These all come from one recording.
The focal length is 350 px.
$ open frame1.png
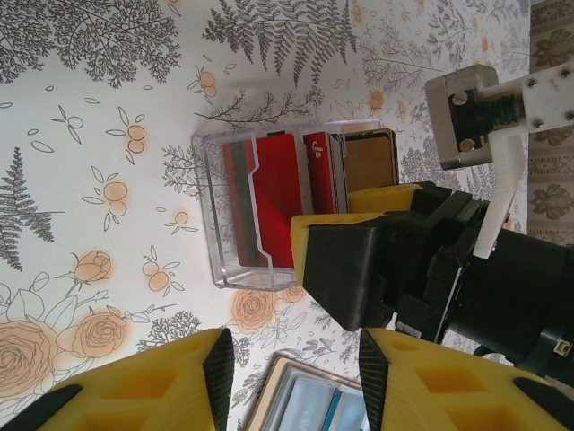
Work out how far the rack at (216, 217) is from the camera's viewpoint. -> 244 millimeters.
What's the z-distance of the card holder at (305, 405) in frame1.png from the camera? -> 288 millimeters.
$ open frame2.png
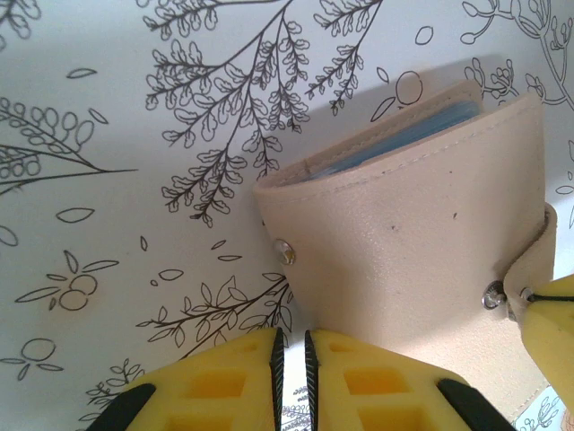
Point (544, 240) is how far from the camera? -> 96 millimeters.
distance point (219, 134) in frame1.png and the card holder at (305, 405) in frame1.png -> 227 millimeters.
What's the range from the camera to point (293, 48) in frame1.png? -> 279 millimeters.
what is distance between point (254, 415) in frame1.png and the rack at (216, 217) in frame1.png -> 158 millimeters.
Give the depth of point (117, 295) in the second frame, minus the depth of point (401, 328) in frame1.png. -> -77 millimeters.
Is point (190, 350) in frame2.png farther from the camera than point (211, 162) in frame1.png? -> No.
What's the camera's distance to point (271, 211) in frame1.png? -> 217 millimeters.
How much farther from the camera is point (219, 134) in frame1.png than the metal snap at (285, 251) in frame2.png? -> 162 millimeters.
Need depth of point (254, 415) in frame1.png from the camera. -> 269 millimeters.
